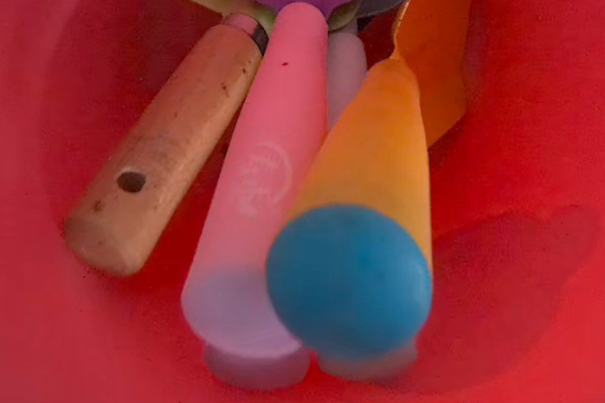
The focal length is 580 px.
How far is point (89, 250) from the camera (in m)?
0.143
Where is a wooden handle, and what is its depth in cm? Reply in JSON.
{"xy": [118, 220], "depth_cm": 14.0}
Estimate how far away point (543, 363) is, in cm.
13.9
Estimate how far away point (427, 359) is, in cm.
15.4
